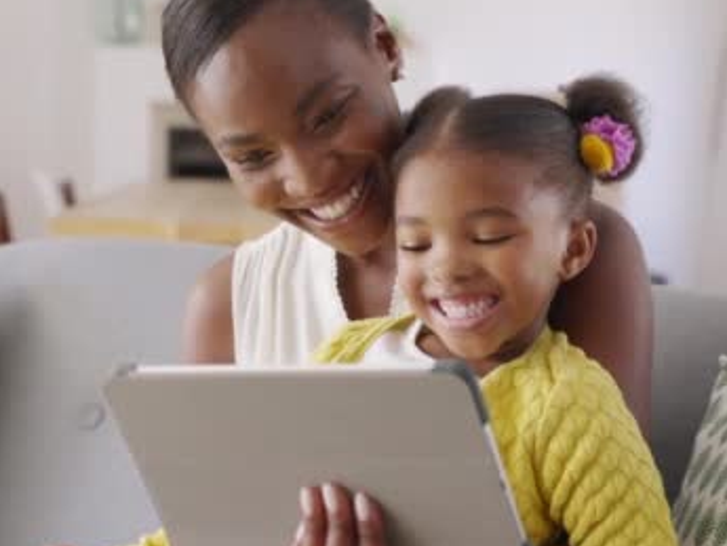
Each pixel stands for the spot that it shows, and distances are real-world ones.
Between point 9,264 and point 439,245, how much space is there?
1.24 meters

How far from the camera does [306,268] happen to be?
1678mm

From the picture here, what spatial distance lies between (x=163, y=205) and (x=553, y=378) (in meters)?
3.32

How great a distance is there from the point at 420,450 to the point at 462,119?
1.09ft

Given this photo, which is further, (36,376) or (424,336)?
(36,376)

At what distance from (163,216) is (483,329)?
2745mm

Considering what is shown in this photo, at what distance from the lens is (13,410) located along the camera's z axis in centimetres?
227

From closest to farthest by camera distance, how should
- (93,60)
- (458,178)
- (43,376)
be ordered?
(458,178) < (43,376) < (93,60)

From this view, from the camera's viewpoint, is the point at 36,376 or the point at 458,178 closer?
the point at 458,178

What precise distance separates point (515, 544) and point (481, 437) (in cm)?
11

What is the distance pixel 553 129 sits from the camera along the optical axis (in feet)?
4.45

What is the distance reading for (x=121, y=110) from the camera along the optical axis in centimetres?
792

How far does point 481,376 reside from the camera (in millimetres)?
1342

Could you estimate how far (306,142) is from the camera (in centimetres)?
141

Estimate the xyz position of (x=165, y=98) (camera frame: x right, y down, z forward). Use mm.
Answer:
(-993, -878, 7850)

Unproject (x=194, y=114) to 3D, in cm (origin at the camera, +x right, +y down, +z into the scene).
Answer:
(-16, -15, 149)

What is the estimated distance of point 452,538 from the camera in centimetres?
116

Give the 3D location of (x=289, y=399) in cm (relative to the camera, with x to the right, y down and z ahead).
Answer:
(-5, 9, 112)

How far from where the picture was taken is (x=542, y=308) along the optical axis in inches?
52.2

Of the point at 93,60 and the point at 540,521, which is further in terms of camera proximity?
the point at 93,60

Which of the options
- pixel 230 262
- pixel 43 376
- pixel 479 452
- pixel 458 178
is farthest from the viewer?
pixel 43 376

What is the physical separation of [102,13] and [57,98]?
49 cm

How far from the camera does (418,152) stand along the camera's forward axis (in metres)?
1.34
